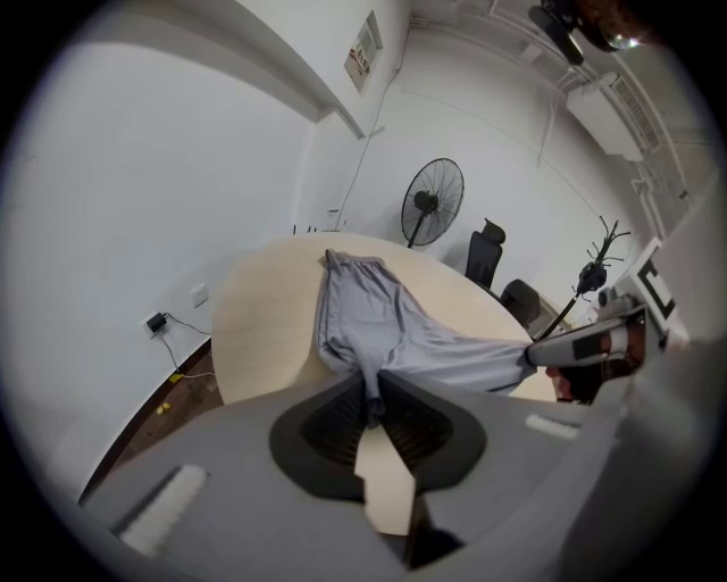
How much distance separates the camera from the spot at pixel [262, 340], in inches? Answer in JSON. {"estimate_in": 8.6}
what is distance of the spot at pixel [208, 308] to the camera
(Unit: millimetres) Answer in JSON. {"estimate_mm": 703}
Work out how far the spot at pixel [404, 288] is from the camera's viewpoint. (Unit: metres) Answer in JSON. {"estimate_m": 0.428}
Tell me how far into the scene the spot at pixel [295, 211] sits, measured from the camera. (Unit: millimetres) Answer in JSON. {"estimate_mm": 1125}
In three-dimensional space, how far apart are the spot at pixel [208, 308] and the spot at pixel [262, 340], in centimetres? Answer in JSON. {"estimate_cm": 84.1}
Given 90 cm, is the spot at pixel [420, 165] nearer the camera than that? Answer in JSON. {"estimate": false}
